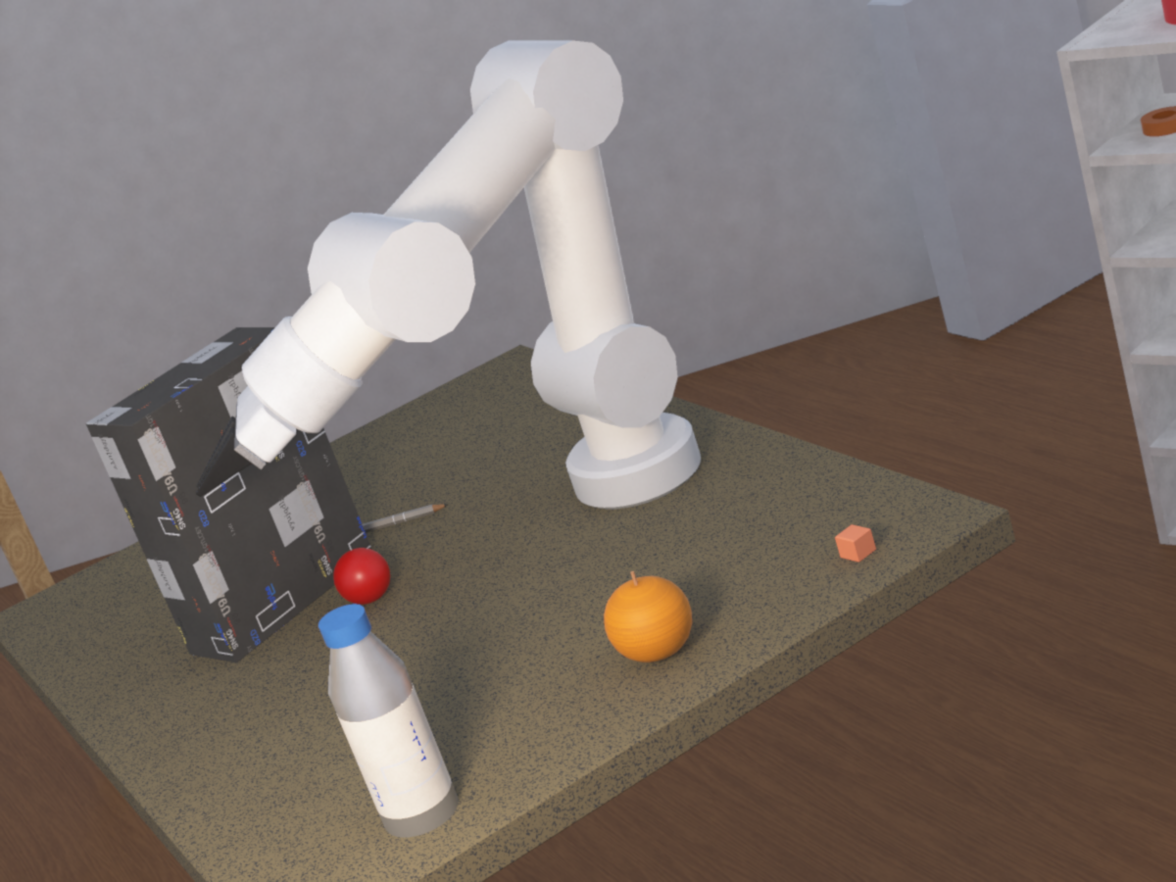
### Less than 3.1 m from the camera: is that where the spot at (807, 261) is? True or false?
false

### Need depth of the bottle at (386, 726) from the camera. Give it in m.
1.20

### How much farther into the scene does the ball at (362, 575) lie than the spot at (362, 226), in m?
0.20

### the depth at the spot at (509, 72), in m?
1.47

### Verify: the spot at (256, 331) has smaller depth from the camera than the spot at (30, 40). True or false?
true

### Could you tell me how far apart the spot at (807, 261) and the box at (239, 528) really are, in m?
2.57

### Which object has the greater depth, the cube at (856, 543) or the spot at (1149, 342)?
spot at (1149, 342)

### How much is the distance from the spot at (30, 40) to the bottle at (386, 726), in m?
2.81

